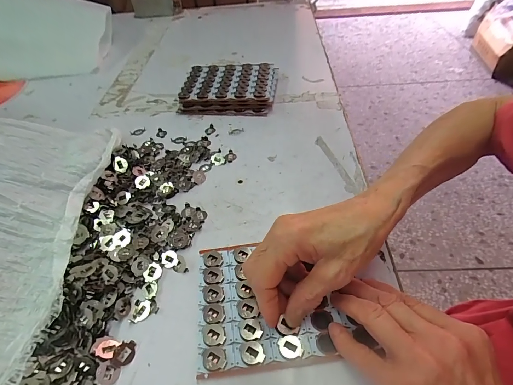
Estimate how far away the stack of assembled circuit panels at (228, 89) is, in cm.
46.8
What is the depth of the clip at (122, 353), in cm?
22.8
